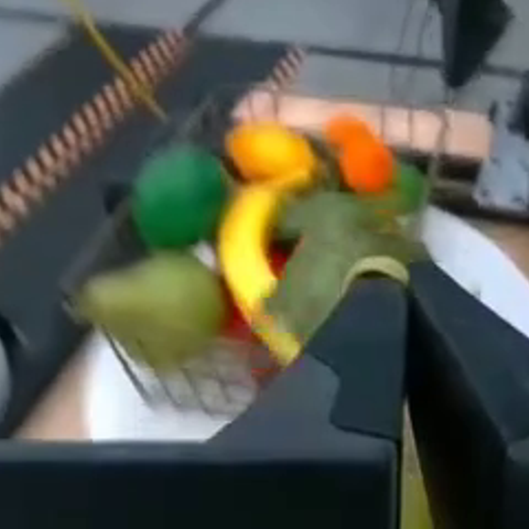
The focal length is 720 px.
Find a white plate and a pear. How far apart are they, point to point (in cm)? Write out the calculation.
White plate: at (122, 417), depth ≈ 52.8 cm
Pear: at (155, 305), depth ≈ 46.9 cm
Offset in the image plane ≈ 10.3 cm
Depth offset = 52.8 - 46.9 = 5.9 cm
Distance = √(offset in the image plane² + depth offset²) = √(10.3² + 5.9²) = 11.9 cm
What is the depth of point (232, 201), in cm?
53.2
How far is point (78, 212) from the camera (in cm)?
205.8
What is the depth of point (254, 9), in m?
3.083
